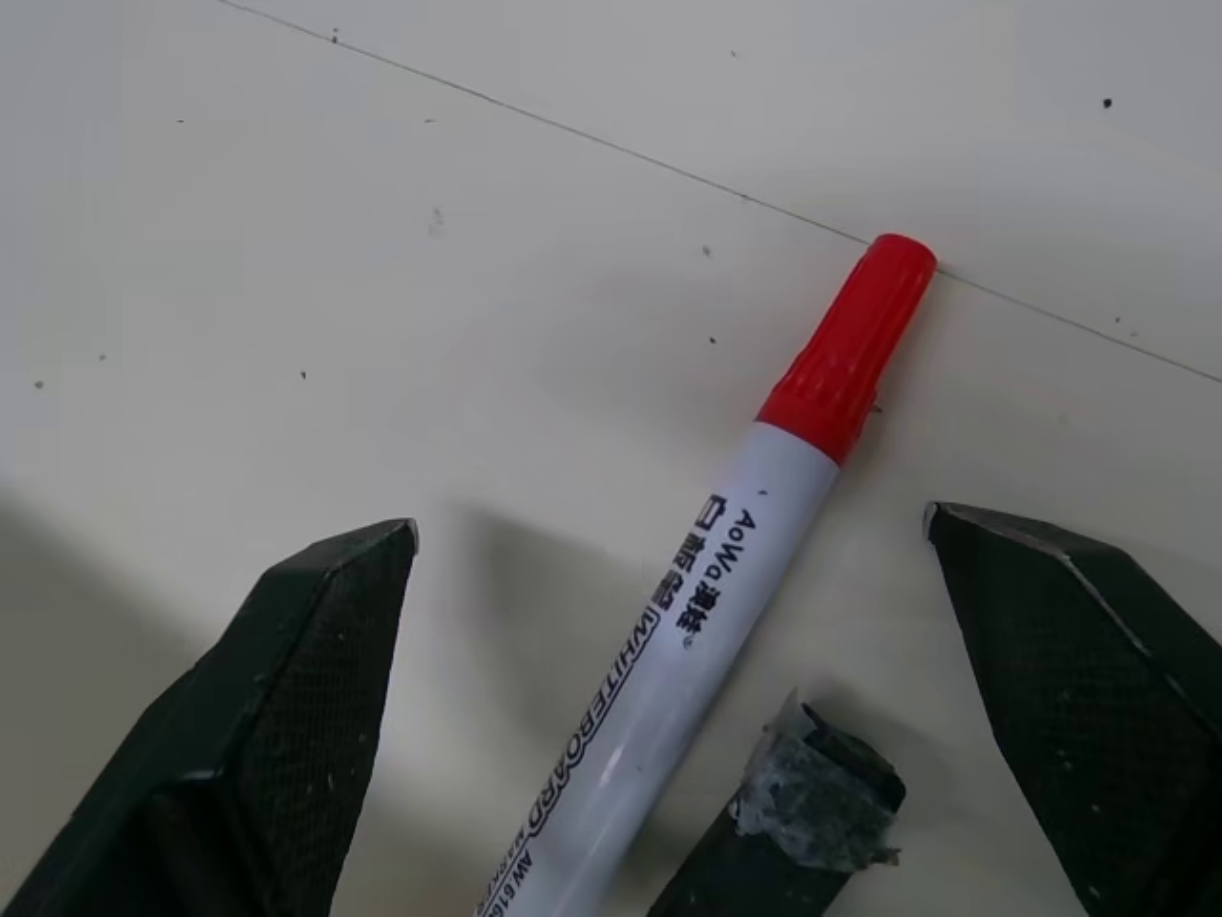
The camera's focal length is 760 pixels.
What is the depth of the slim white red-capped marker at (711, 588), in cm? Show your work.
Real size: about 1.3 cm
Endpoints: (671, 565), (759, 615)
Apparent size = sqrt((759 - 671)^2 + (615 - 565)^2) = 101 px
Distance from the camera = focal length * real size / apparent size = 760 * 1.3 / 101 = 9.8 cm
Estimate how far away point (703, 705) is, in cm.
10.0
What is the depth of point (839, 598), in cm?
10.7
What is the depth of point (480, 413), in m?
0.124
